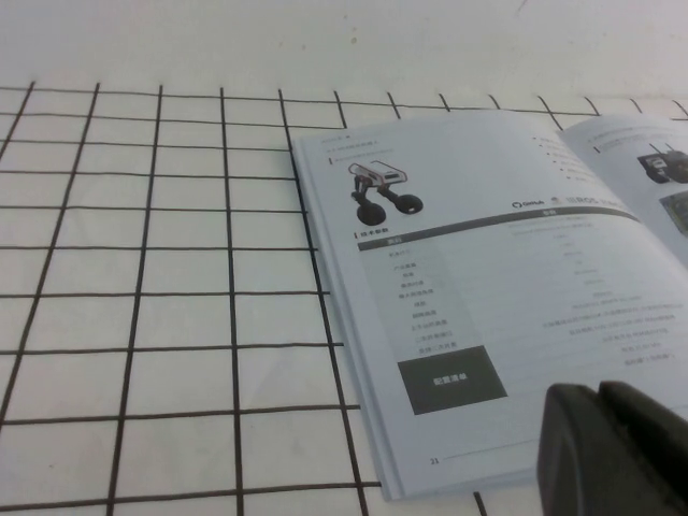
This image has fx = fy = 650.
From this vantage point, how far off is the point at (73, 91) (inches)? Around 20.1 in.
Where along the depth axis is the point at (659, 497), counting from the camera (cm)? Around 7.7 cm.
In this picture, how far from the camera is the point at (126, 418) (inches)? Around 11.3 in.
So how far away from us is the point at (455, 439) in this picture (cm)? Around 28.9 cm.
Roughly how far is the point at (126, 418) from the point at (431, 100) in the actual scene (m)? Around 0.400 m.
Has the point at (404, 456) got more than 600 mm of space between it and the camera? No.
